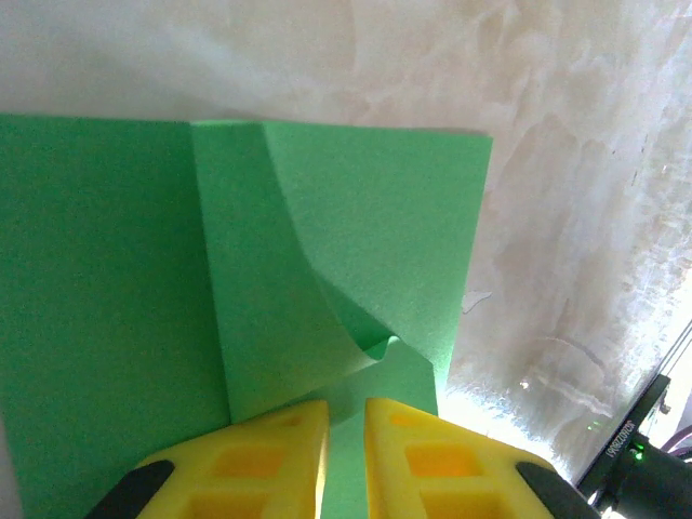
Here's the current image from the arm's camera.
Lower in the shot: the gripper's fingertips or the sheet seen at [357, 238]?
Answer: The gripper's fingertips
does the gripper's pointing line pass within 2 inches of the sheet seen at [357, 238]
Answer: Yes
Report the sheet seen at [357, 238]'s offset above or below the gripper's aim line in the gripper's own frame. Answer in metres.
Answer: 0.040 up
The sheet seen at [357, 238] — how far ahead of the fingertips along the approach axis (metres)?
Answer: 0.007
